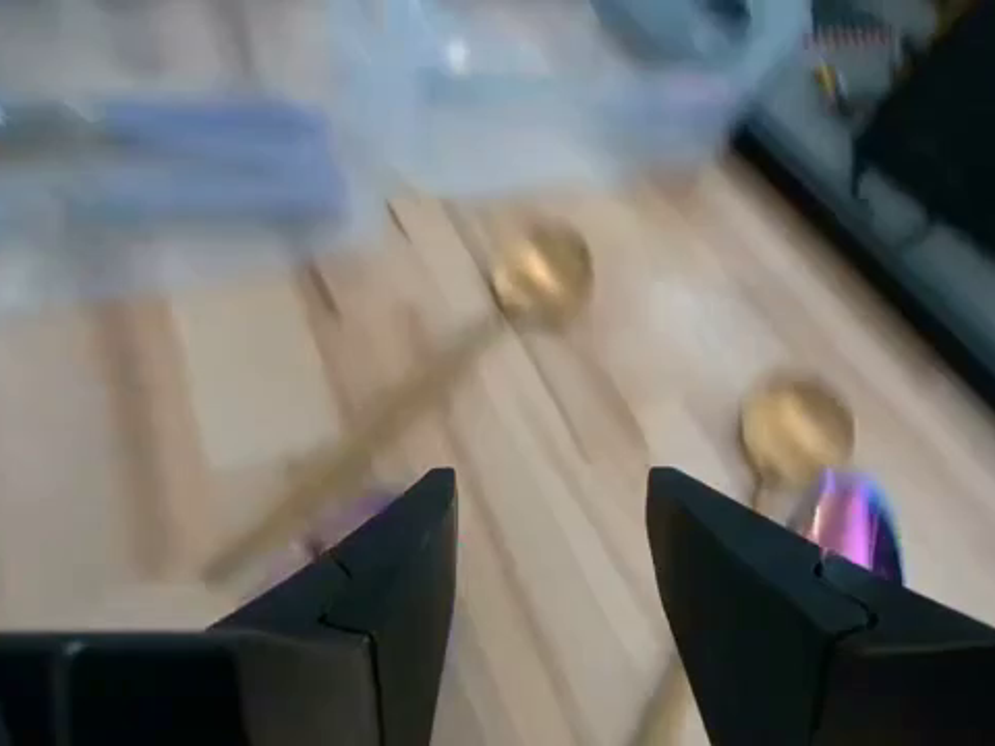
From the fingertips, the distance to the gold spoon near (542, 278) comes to 158 millimetres.
